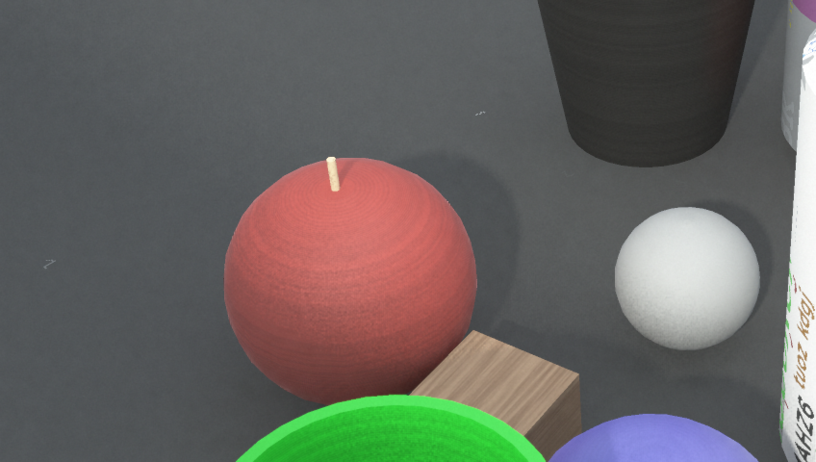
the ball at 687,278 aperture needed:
4.2 cm
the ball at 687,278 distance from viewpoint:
45.2 cm
